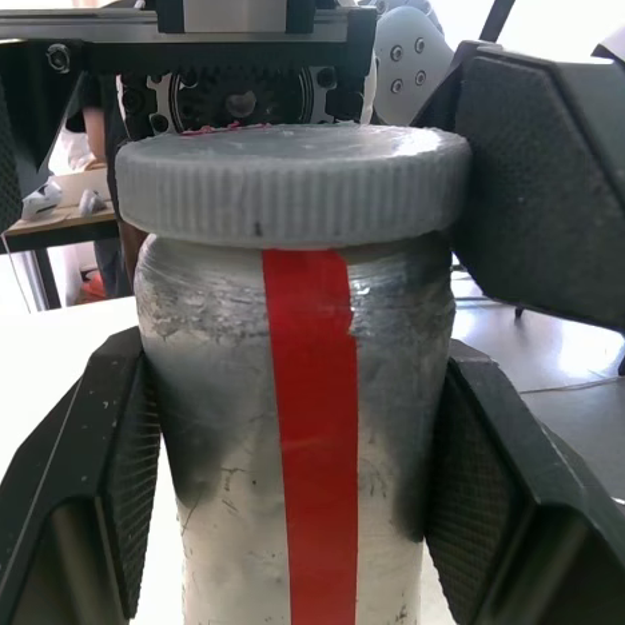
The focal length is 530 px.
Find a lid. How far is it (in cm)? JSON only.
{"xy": [294, 184], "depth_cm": 5.7}
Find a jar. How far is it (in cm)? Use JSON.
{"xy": [294, 426], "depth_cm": 6.7}
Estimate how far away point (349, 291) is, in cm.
6.2
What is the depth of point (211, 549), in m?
0.08
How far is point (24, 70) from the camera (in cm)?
9.4
